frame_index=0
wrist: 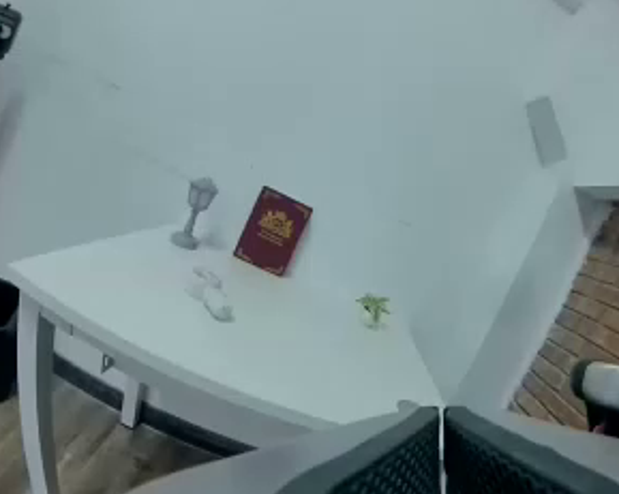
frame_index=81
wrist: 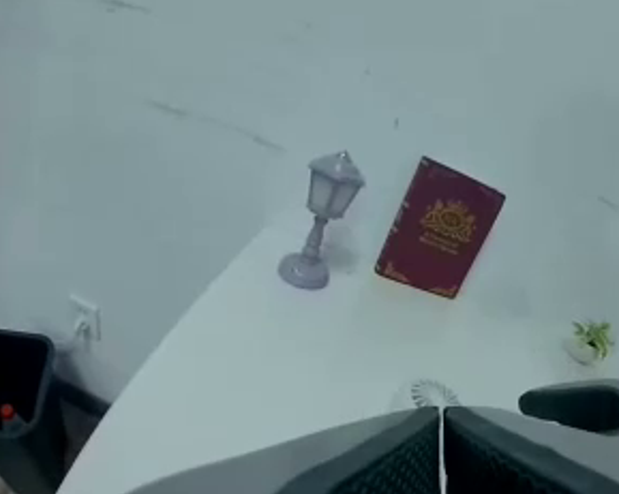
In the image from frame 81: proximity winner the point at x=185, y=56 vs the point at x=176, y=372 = point at x=176, y=372
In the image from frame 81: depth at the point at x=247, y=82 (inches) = 21.2
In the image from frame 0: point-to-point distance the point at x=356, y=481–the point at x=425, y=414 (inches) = 1.4
